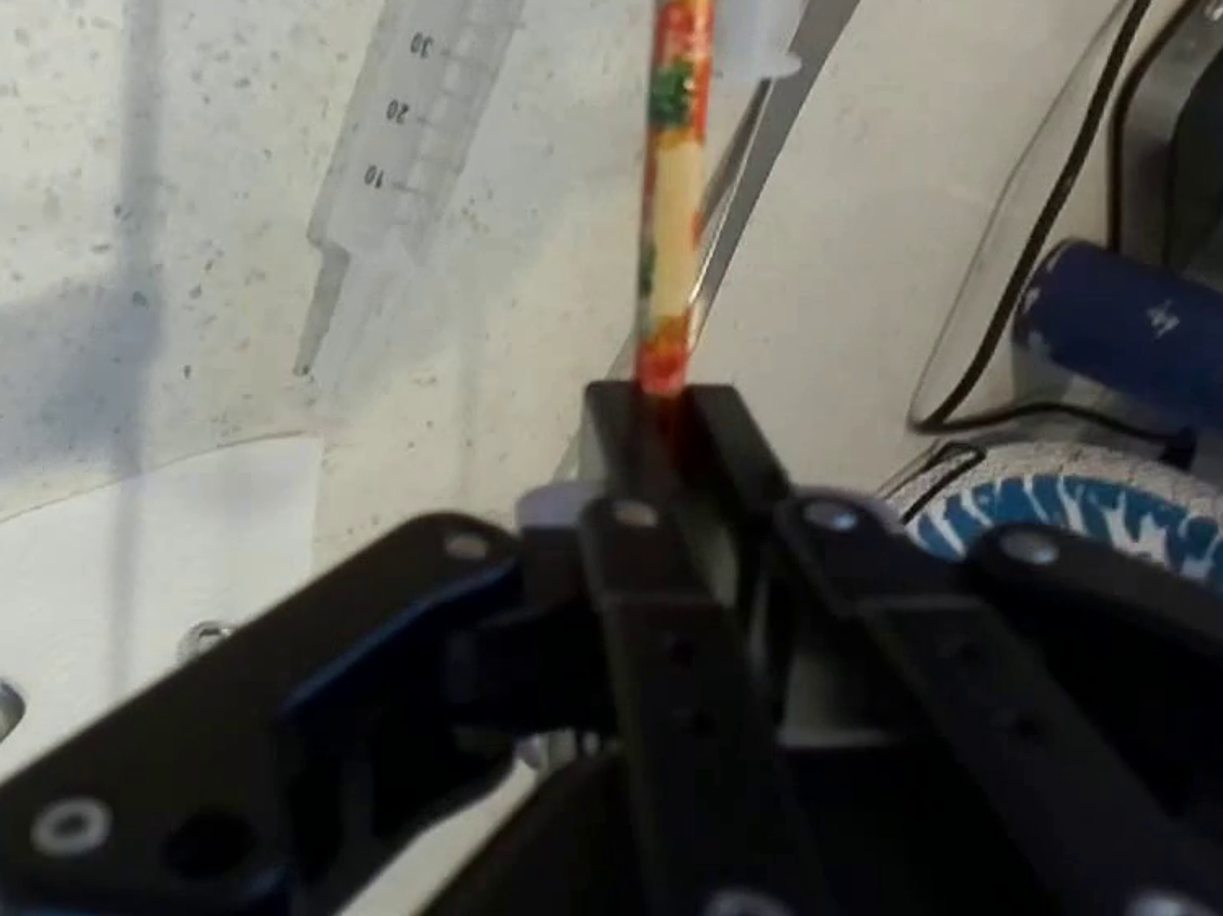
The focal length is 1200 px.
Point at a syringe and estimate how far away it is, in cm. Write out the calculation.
Position in the image: (434, 36)
Opposite edges: (370, 39), (494, 84)
Apparent size = √((494 − 370)² + (84 − 39)²) = 132 px
Physical size ≈ 3.4 cm
Distance = focal length × physical size / apparent size = 1200 × 3.4 / 132 = 30.9 cm
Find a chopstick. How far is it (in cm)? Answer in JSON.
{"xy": [674, 132], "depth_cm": 15.5}
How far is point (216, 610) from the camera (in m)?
0.36
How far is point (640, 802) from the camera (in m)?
0.08
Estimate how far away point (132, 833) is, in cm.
8.3
